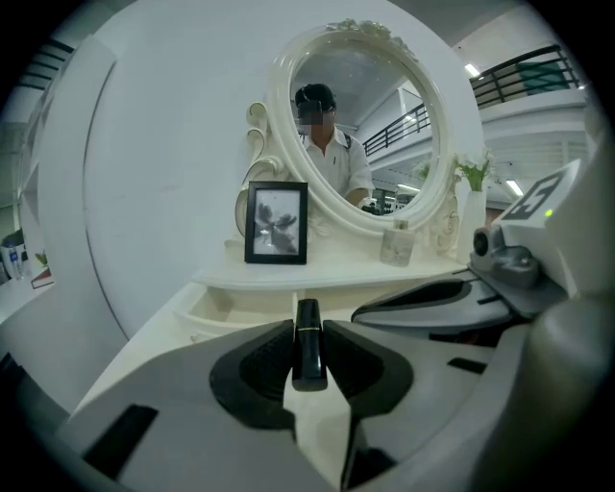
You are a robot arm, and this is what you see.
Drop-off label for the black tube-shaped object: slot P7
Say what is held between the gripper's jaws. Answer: A small, shiny black tube-shaped object with a thin gold band is between the gripper's jaws.
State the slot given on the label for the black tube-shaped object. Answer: Slot P7
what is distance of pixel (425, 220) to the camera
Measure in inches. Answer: 13.2
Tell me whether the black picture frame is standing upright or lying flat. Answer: The black picture frame is standing upright.
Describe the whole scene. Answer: A gripper is working at a white dressing table with an ornate oval mirror, a framed black-and-white picture, a small bottle and white flowers. The mirror reflects a person in a white shirt. Behind the table are a white wall and an upper level with dark railings.
